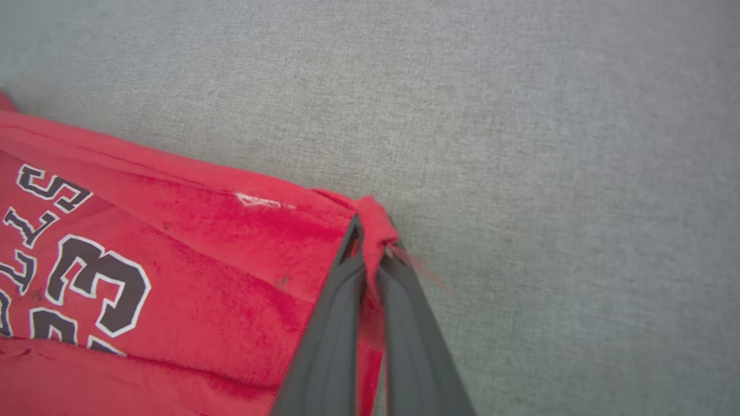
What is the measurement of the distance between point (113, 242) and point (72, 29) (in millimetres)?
249

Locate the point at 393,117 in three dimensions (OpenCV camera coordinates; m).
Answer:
(0.015, -0.051, 0.165)

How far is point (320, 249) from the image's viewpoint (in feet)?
0.476

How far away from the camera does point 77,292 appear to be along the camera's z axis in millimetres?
161

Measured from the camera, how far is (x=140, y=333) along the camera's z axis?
0.149 meters

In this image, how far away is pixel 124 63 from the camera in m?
0.220

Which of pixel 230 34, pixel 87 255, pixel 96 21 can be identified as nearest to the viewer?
pixel 87 255

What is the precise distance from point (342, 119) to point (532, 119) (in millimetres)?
107

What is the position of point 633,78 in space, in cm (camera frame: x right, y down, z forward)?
(15.2, -7.2, 15.4)

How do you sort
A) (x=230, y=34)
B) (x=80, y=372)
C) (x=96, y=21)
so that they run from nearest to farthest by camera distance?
(x=80, y=372) < (x=230, y=34) < (x=96, y=21)

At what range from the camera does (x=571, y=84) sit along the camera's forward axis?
15.8 cm

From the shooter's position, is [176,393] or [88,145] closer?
[176,393]

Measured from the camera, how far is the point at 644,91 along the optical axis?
0.151 m

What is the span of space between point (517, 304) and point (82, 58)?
0.378 m

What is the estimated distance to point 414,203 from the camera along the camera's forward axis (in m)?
0.148

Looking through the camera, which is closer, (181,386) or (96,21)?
(181,386)

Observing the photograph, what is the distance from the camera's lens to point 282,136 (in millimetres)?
172

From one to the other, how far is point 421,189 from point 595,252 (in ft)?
0.287

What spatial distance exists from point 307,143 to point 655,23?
0.757 feet

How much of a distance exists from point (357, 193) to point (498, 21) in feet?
0.483

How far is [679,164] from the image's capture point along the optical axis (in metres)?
0.137

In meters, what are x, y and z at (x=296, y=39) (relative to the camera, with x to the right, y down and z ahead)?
(-0.050, -0.117, 0.199)

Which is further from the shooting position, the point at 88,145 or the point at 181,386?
the point at 88,145
